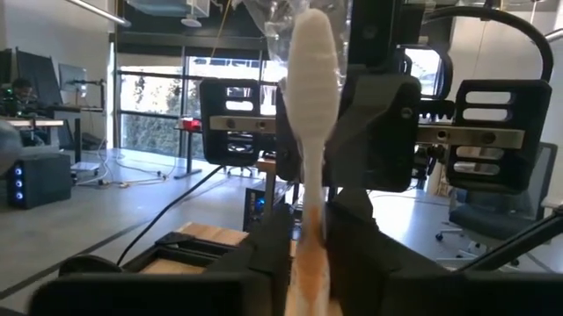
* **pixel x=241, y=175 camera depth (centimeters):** 470.0
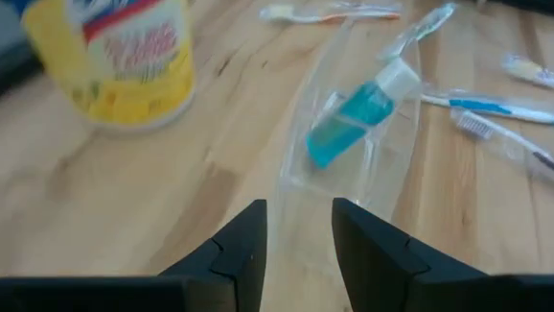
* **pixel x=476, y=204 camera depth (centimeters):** 24.7
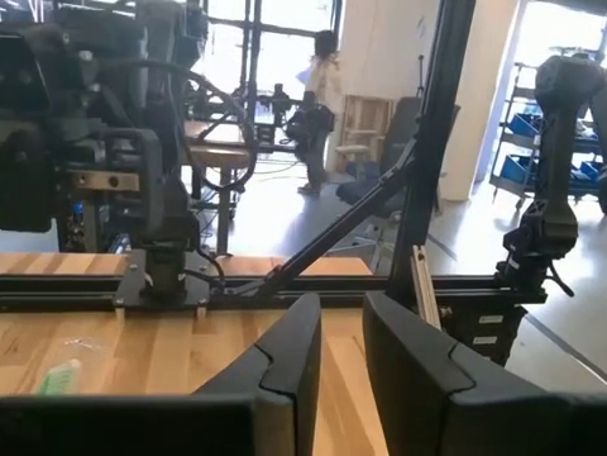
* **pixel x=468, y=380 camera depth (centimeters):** 6.1
